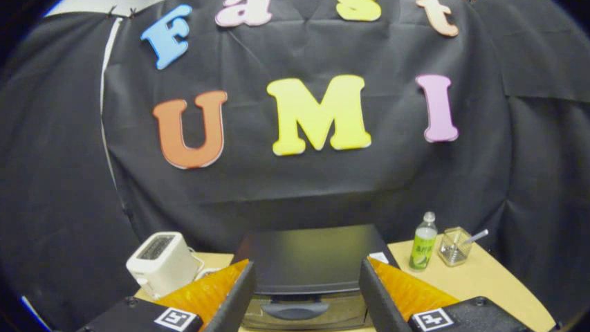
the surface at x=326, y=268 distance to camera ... 355mm.
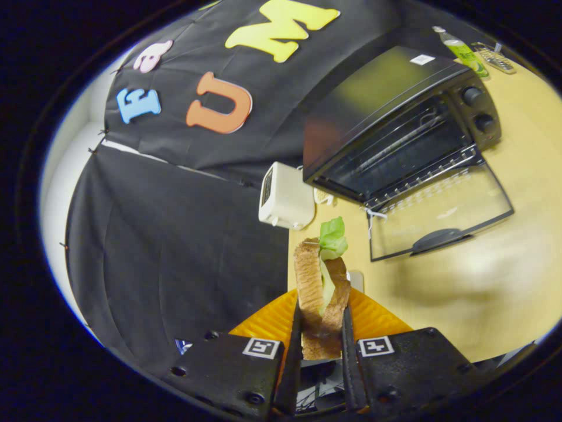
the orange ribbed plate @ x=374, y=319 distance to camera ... 81mm.
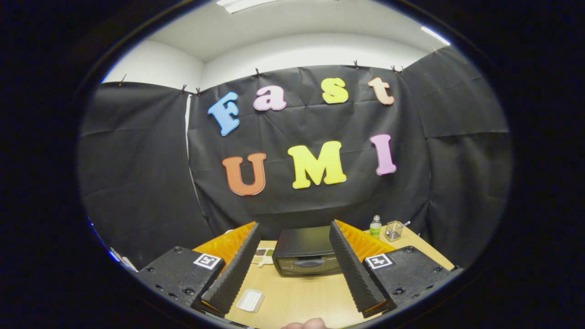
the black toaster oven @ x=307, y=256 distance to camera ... 438mm.
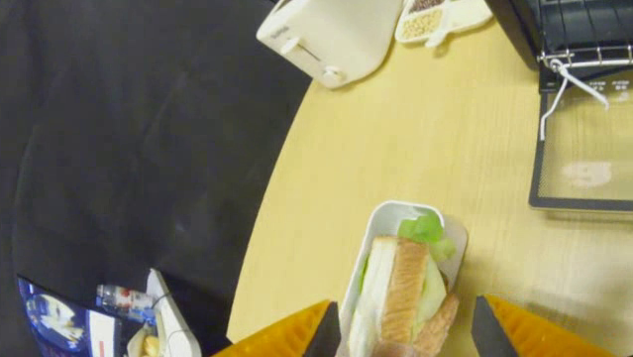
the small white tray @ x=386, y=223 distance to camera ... 277mm.
